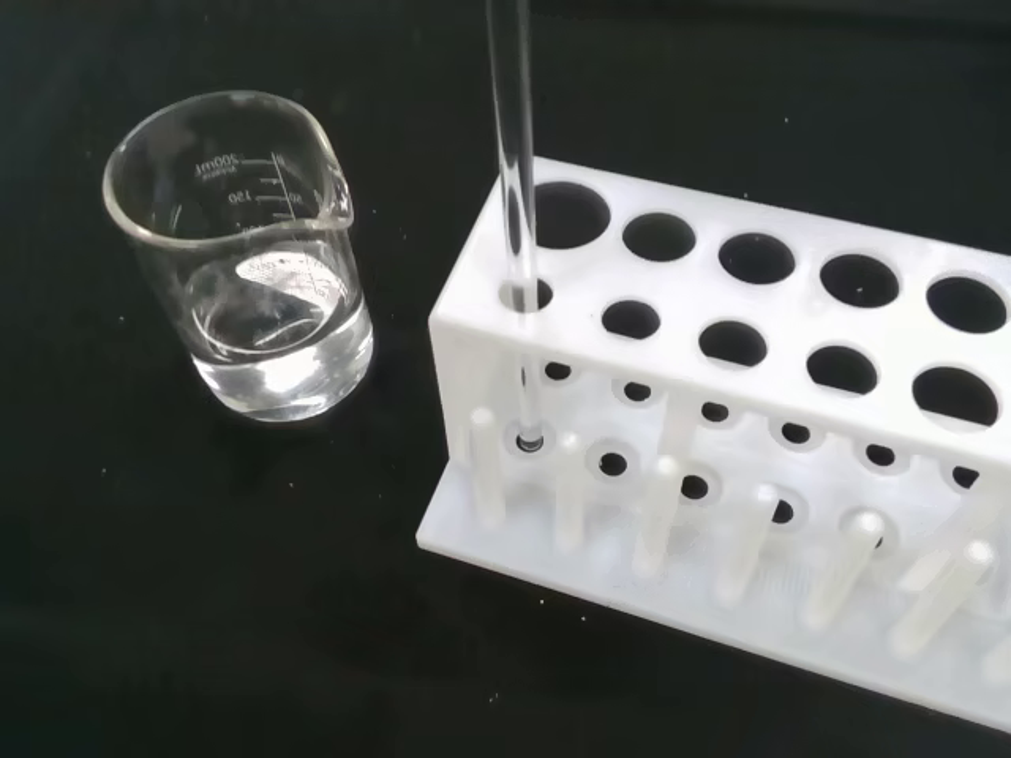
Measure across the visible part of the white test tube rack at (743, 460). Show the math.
Real span ≈ 13.3 cm
Opposite edges: (695, 634), (790, 210)
Apparent span = √((790 − 695)² + (634 − 210)²) = 435 px
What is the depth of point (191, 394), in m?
0.361
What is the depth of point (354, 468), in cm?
34.1
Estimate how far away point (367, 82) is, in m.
0.458
